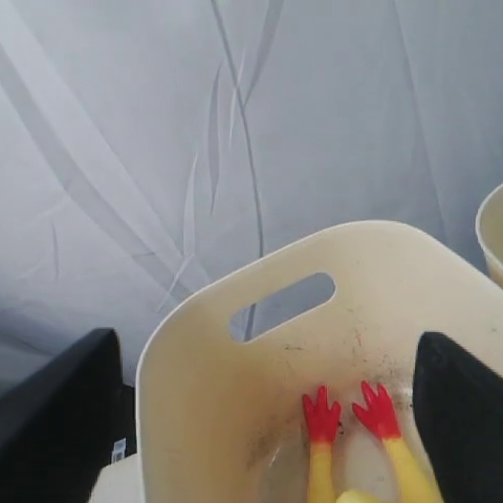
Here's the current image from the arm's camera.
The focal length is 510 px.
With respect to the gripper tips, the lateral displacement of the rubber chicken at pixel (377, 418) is 7.6 centimetres right.
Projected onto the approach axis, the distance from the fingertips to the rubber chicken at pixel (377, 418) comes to 18.5 centimetres.
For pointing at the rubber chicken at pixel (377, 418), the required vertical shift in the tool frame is down.
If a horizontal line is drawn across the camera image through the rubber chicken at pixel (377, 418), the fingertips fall above it.
